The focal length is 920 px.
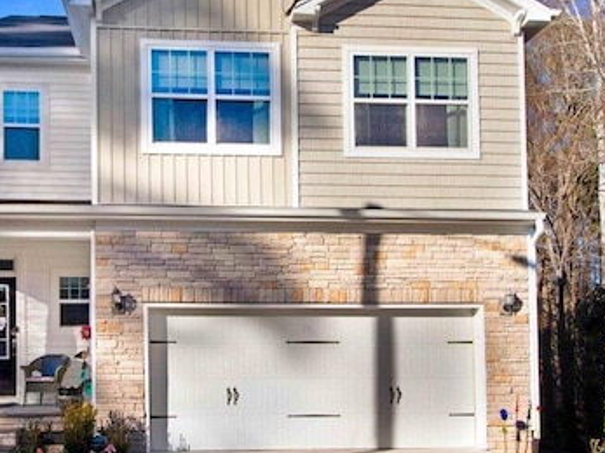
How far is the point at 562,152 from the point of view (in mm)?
21963

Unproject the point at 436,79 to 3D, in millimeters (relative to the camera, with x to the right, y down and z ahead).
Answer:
(1820, -2011, 12586)

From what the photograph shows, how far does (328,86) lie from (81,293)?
17.5 ft

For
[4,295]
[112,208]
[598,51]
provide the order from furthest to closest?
1. [598,51]
2. [4,295]
3. [112,208]

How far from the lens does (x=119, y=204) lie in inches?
456

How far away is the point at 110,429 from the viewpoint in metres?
11.2

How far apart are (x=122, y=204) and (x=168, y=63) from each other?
6.48 feet

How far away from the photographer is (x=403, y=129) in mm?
12443

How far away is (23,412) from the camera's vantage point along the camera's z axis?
12.3 m

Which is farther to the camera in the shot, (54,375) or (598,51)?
(598,51)

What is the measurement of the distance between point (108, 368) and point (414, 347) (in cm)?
406

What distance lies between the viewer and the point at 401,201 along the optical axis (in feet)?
40.4

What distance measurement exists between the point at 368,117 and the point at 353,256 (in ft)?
6.18

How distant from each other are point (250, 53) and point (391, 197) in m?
2.69

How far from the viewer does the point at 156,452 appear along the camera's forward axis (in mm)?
11764

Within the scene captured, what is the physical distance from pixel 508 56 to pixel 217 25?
405 cm

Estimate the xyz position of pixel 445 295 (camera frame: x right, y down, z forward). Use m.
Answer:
(1.88, 0.91, 12.45)

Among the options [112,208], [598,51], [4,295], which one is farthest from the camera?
[598,51]

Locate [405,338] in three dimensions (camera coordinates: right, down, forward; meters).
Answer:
(1.36, 1.50, 12.54)

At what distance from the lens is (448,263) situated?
1250 cm

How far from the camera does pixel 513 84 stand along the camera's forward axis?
1279 centimetres

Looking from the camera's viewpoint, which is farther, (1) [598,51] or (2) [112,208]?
(1) [598,51]

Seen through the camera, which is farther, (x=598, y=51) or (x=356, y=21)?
(x=598, y=51)
